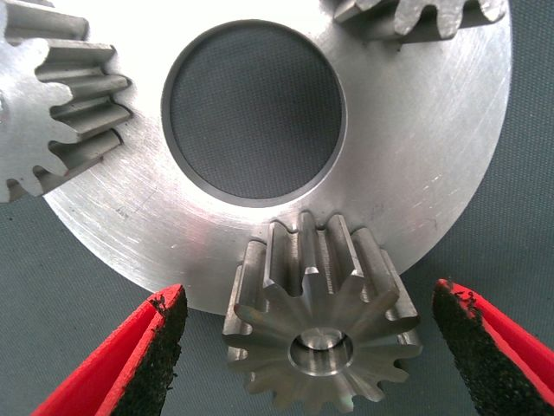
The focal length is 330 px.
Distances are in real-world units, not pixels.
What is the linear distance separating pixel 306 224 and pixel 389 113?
3.8cm

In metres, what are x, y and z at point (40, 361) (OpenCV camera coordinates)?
(-0.101, 0.066, 0.137)

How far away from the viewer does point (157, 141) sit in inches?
3.62

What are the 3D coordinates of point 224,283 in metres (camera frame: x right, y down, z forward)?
(-0.019, 0.027, 0.111)

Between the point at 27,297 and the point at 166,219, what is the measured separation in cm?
7.1

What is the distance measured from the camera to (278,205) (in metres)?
0.101

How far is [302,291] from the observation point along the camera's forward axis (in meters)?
0.077

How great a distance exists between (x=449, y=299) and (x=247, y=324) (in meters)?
0.053

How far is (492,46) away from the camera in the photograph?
0.266 feet

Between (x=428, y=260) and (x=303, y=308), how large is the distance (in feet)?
0.196

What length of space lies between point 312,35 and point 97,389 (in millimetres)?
90

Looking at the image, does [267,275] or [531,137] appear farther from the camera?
[531,137]

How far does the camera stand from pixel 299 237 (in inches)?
3.68

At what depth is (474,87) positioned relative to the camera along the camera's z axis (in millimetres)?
85

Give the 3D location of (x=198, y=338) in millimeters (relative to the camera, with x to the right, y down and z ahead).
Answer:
(-33, 53, 131)

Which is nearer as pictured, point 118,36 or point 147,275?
point 118,36

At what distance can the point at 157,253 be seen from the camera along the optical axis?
10.6cm

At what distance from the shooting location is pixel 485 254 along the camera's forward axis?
11.6cm

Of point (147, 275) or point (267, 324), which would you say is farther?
point (147, 275)

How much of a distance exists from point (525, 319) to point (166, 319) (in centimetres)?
13.3

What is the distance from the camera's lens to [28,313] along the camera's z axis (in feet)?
0.416
